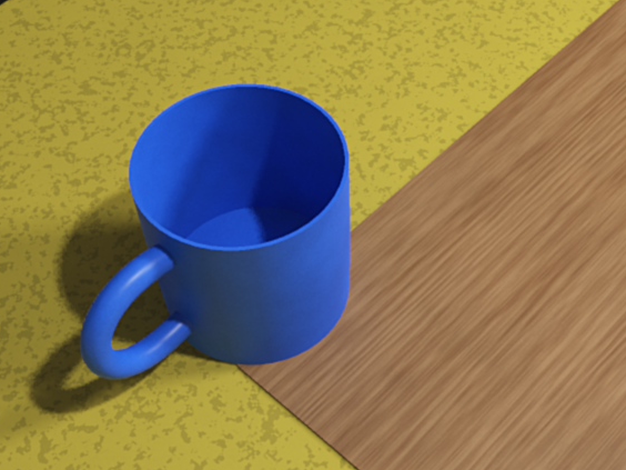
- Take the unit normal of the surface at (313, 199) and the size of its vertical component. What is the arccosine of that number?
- 89°
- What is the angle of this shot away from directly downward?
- 37°
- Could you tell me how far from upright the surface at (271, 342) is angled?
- 2°
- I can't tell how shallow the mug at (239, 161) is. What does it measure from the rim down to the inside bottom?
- 0.07 meters
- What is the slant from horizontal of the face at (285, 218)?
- 0°
